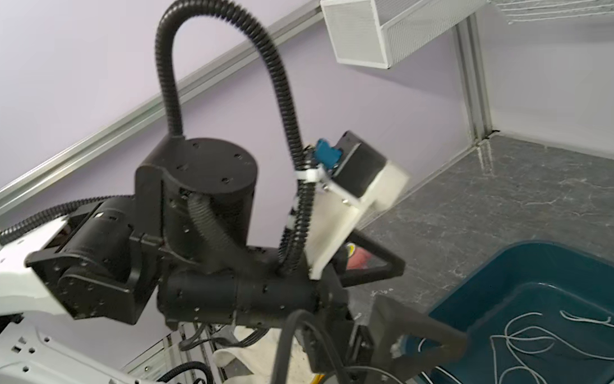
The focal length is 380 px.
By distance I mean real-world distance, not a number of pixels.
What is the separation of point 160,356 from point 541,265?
25.29 inches

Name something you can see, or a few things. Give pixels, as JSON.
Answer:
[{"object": "black cable", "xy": [276, 374]}]

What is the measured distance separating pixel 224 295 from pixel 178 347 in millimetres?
527

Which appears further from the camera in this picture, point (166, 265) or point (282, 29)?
point (282, 29)

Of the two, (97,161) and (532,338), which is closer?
(532,338)

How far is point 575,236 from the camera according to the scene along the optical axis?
0.59m

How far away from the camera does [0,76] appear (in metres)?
0.49

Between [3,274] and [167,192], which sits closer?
[167,192]

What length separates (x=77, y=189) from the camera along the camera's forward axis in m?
0.57

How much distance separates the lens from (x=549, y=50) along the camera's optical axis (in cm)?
72.6

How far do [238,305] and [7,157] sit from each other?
1.656ft

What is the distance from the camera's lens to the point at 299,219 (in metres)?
0.25

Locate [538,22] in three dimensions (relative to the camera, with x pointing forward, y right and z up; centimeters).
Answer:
(72.1, 38.7, 26.8)

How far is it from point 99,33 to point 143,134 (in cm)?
15.0

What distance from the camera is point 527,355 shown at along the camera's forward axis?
473mm

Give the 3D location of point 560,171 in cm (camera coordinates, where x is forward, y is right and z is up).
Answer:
(70.5, 42.1, 3.0)

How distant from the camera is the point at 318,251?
0.866 feet

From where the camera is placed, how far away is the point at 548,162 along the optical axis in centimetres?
73.6
